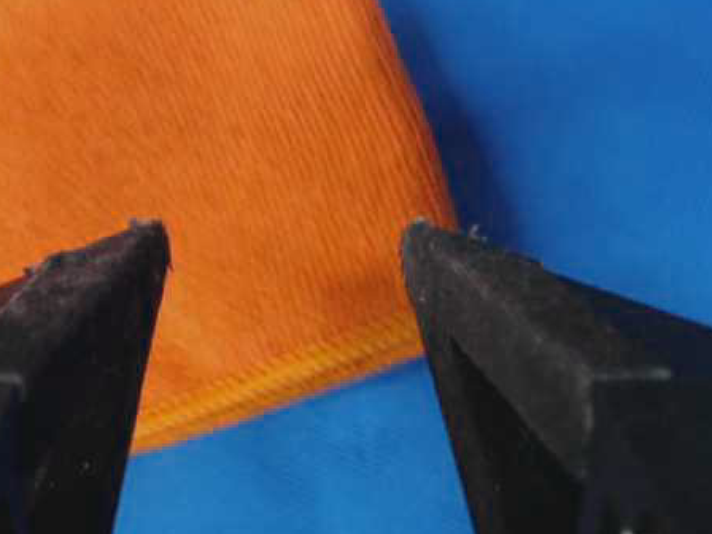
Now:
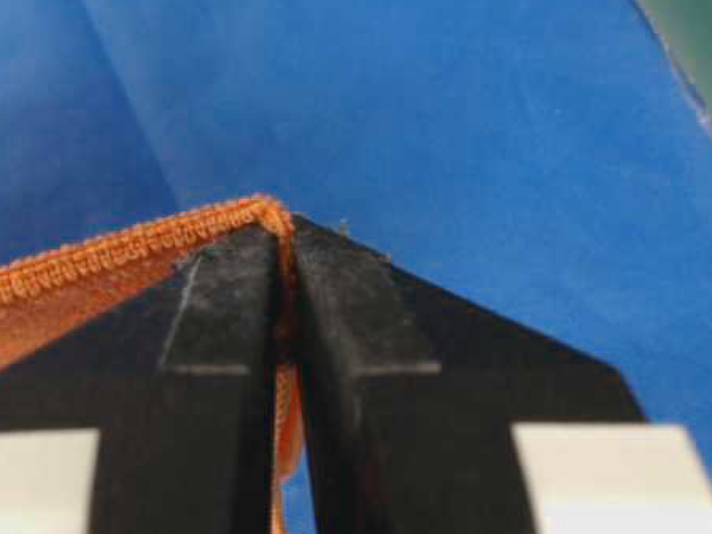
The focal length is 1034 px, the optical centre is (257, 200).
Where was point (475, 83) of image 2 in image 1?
out of view
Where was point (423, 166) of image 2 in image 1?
out of view
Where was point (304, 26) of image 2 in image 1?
out of view
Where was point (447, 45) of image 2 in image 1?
out of view
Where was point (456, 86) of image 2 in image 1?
out of view
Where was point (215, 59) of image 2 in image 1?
out of view
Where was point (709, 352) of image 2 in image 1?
out of view
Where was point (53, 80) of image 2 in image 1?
out of view
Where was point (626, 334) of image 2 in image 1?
out of view
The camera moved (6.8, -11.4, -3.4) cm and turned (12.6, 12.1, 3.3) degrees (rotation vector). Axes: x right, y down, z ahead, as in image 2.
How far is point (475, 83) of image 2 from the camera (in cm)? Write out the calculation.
Same point in image 1: out of view, so can't triangulate
Estimated depth: about 34.1 cm
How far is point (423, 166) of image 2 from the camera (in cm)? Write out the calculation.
Same point in image 1: out of view, so can't triangulate
Estimated depth: about 32.9 cm
